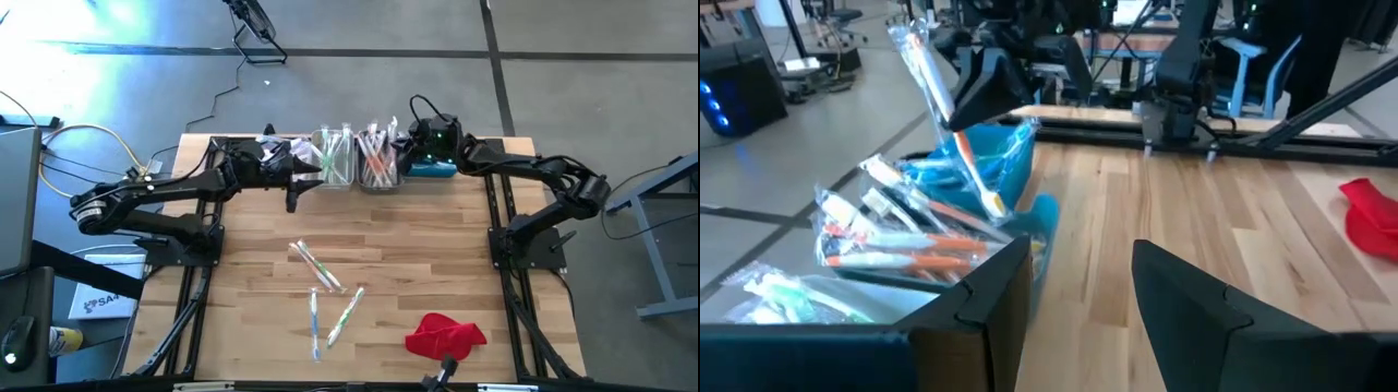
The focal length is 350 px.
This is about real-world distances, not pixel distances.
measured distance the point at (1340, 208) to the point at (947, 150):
557 millimetres
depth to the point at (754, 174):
2229 millimetres
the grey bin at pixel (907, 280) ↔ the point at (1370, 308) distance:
442 millimetres
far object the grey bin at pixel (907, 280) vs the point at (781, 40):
The point at (781, 40)
